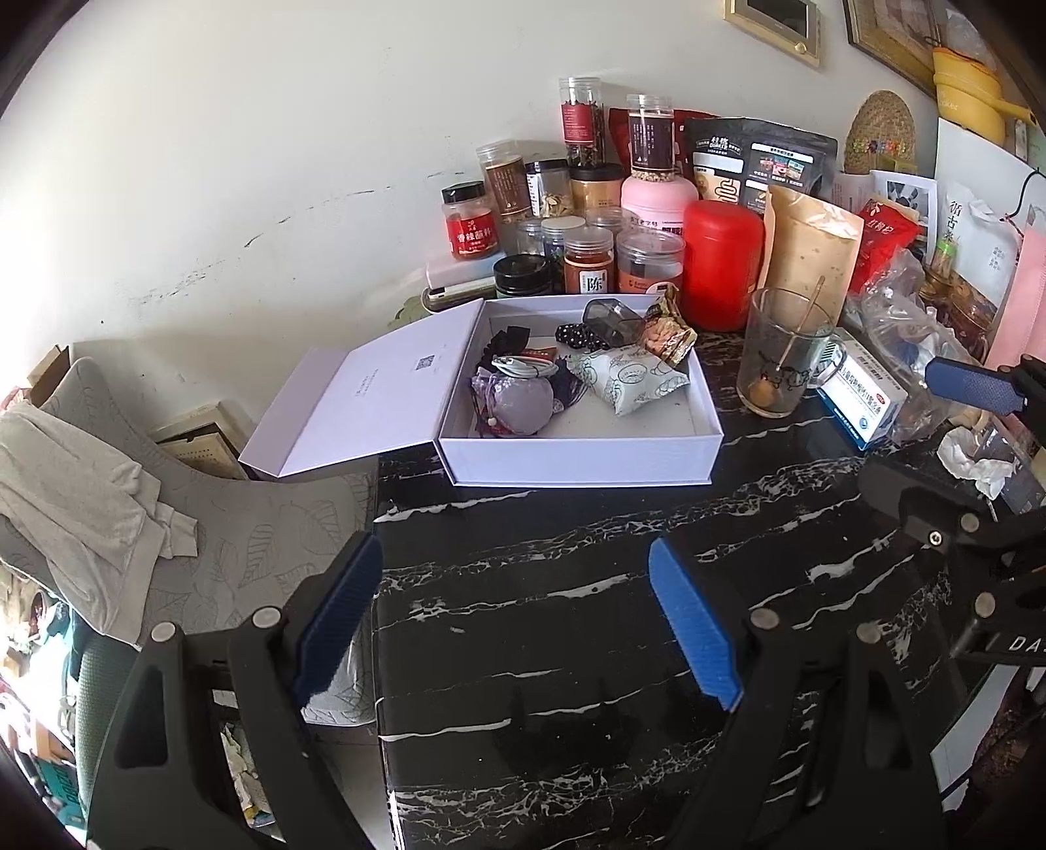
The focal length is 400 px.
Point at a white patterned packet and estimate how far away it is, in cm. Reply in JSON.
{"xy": [629, 376], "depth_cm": 35.8}
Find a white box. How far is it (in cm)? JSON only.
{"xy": [390, 393], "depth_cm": 39.4}
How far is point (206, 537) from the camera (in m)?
0.60
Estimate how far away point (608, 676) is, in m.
0.23
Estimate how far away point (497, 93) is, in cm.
42.9
